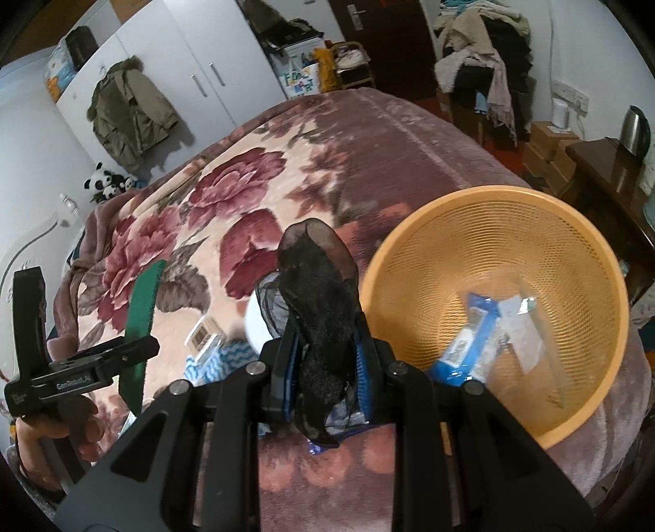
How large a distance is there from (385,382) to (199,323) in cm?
41.8

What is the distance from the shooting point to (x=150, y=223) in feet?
2.810

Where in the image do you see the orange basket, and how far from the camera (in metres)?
(409,262), 0.279 metres

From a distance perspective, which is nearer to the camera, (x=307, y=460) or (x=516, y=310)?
(x=516, y=310)

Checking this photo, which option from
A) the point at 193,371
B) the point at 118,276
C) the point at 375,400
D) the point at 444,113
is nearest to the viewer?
the point at 375,400

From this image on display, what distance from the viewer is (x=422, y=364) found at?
250 millimetres

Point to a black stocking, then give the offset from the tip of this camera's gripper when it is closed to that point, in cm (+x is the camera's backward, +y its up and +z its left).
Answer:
[321,311], offset (2.7, 1.6, 0.2)

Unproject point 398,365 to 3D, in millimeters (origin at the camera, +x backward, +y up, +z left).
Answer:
(-78, -35, -25)

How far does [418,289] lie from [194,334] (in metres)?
0.373

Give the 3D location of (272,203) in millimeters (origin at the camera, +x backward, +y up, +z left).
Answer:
(-587, 139, 123)

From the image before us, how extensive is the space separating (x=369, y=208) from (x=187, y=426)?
42.7 cm

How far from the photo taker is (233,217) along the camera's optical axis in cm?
62.8

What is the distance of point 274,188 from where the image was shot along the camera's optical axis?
626 millimetres

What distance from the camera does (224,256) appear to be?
52.6 centimetres

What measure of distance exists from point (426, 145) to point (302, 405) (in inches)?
22.32

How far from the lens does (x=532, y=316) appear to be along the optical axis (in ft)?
0.614

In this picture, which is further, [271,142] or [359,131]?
[271,142]

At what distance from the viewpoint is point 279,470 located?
0.232m

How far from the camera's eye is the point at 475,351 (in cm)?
21.4
